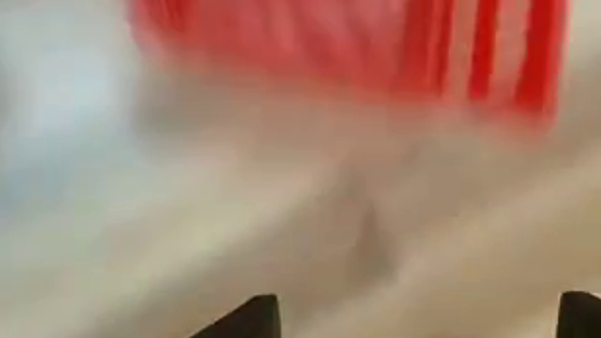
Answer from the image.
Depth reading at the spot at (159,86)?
The depth is 21.3 centimeters.
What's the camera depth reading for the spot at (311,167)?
Looks like 22.1 centimeters.
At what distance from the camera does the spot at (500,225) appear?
23.7 centimeters or so.
